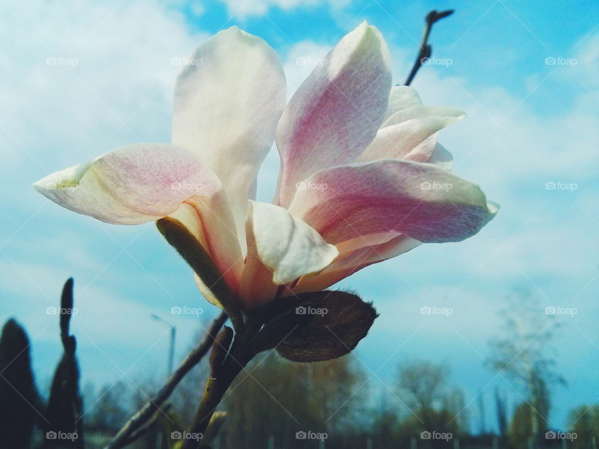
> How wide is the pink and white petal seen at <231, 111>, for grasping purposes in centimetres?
3.4 centimeters.
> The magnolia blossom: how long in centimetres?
13.3 centimeters.
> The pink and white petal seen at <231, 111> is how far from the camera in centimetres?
23.0 centimeters.
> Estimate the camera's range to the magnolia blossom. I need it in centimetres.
21.0 centimeters.
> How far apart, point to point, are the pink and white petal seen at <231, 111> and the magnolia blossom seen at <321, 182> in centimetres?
4.2 centimeters.
